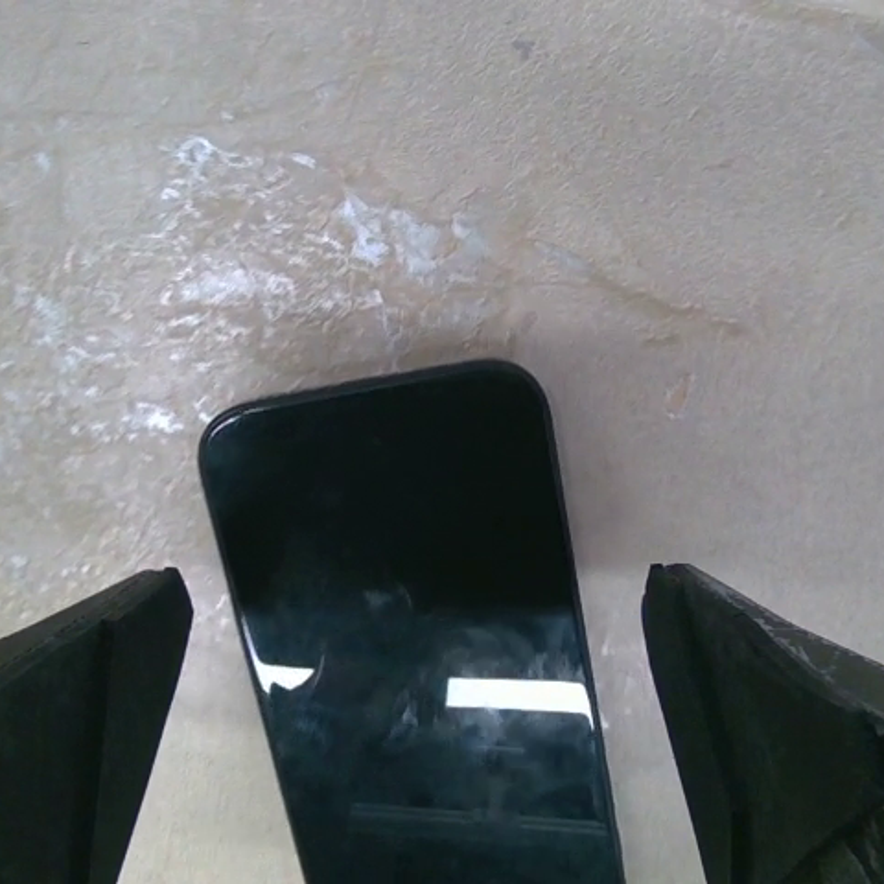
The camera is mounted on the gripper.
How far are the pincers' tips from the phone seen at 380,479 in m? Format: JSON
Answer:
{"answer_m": 0.024}
